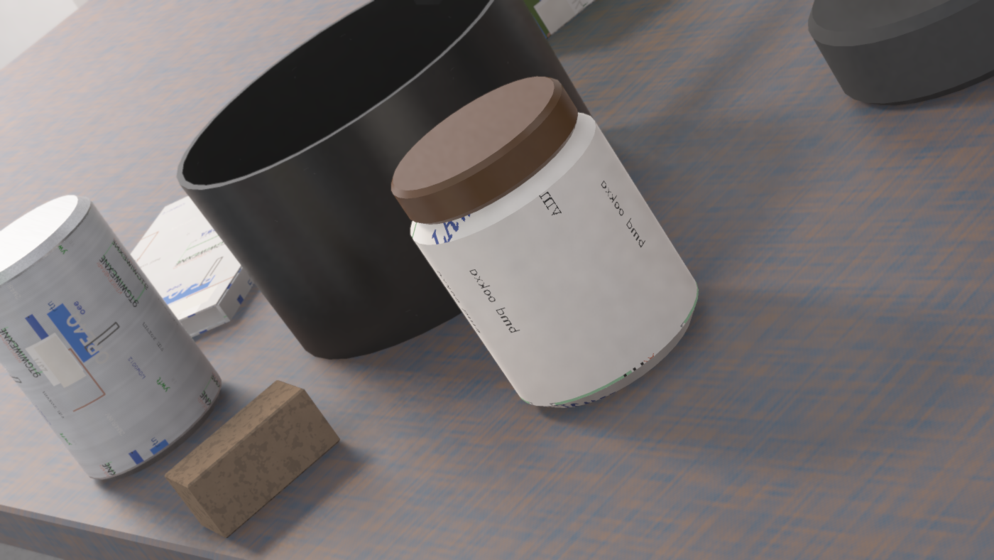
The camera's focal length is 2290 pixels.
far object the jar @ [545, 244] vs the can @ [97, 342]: the can
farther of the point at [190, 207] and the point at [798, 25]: the point at [190, 207]
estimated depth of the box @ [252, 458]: 899 millimetres
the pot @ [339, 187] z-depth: 933 millimetres
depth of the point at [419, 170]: 807 millimetres
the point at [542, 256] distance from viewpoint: 787 millimetres
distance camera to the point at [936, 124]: 853 millimetres
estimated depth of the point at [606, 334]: 800 millimetres
